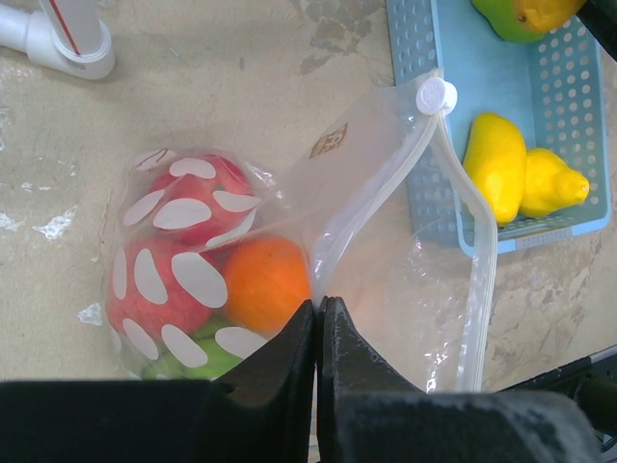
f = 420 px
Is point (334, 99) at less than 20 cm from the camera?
No.
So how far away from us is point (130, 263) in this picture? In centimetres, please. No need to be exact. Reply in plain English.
The camera depth at point (130, 263) is 25 cm.
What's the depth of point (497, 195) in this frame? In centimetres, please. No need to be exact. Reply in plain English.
Point (497, 195) appears at a camera distance of 39 cm.
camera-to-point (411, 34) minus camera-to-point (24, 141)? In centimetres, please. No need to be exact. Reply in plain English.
The front-to-back separation from point (24, 141) back to point (411, 34) is 6 cm.
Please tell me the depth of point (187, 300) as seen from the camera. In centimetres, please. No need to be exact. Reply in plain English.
In camera coordinates, point (187, 300) has a depth of 22 cm.
